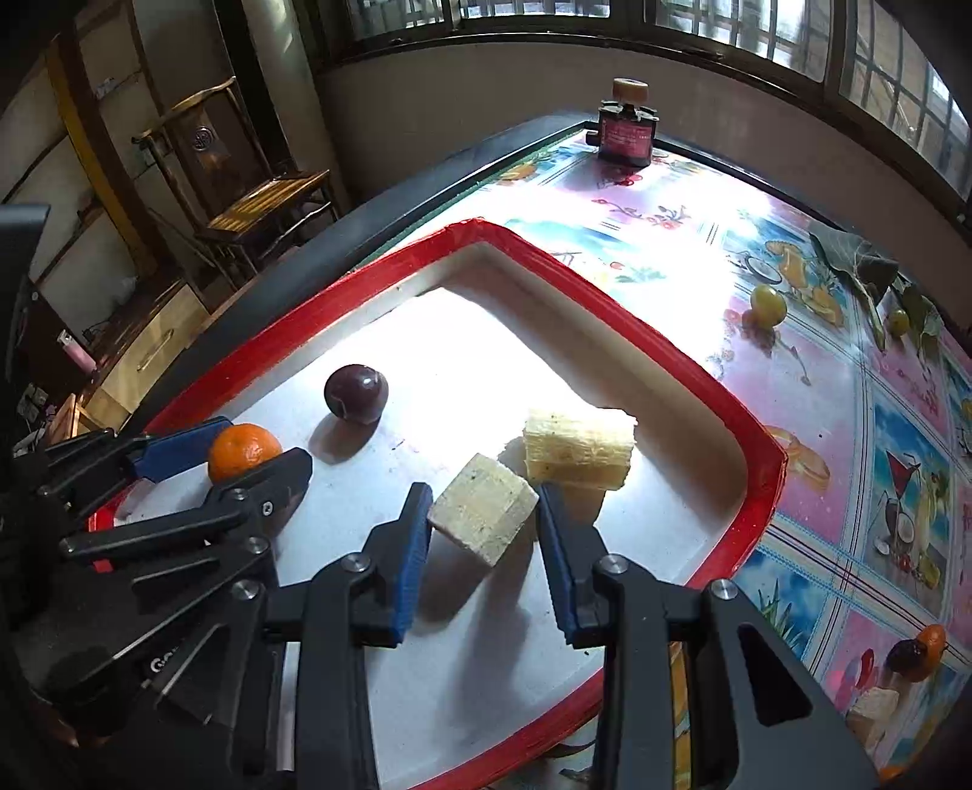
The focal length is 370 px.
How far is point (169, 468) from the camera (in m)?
0.118
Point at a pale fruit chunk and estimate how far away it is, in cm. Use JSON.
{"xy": [585, 445], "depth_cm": 11.4}
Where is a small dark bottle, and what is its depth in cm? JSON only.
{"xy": [622, 138], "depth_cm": 26.7}
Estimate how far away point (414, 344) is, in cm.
18.0
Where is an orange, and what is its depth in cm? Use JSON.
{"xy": [244, 445], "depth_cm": 12.4}
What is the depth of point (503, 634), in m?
0.110
